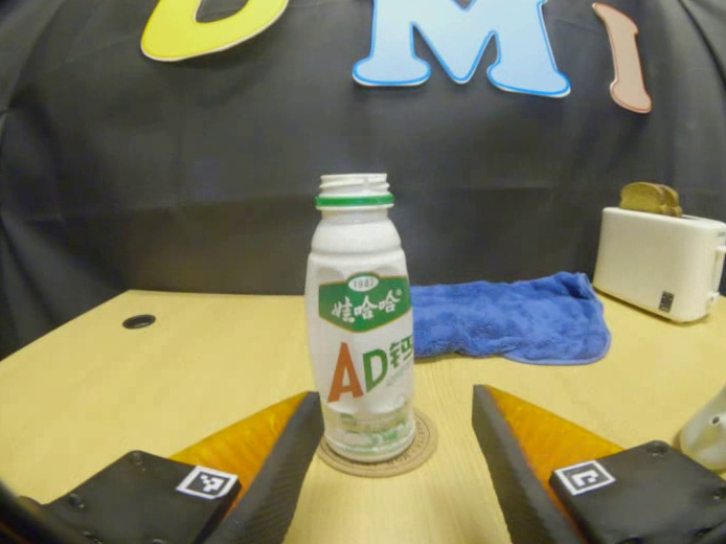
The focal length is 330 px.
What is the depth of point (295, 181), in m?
0.51
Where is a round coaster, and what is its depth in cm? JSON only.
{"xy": [408, 460], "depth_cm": 20.2}
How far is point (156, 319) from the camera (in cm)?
44.0
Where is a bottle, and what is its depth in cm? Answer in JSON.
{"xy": [357, 288], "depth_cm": 16.0}
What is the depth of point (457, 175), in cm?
52.2
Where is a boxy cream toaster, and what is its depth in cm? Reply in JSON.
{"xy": [659, 251], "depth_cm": 40.4}
